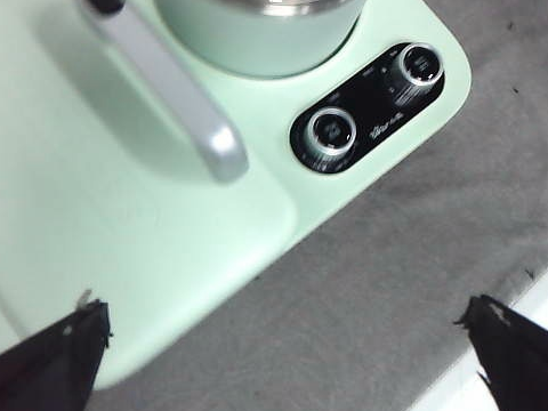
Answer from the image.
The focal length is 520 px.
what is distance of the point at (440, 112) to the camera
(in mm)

372 millimetres

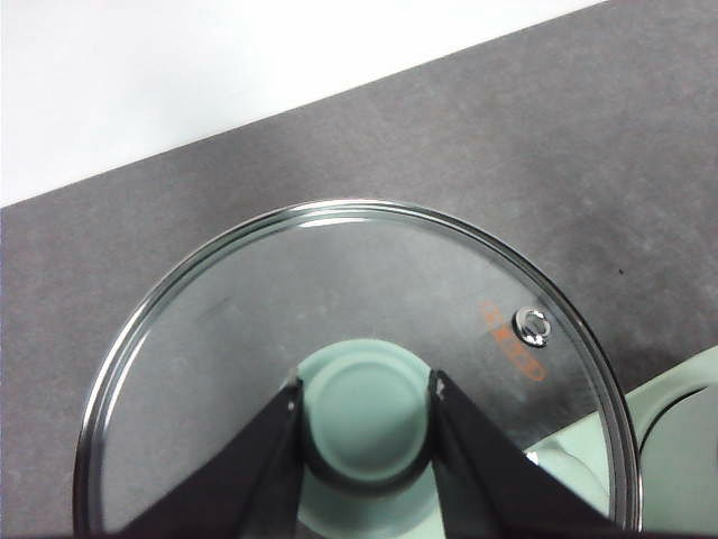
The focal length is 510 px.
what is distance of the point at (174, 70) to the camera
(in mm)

418 millimetres

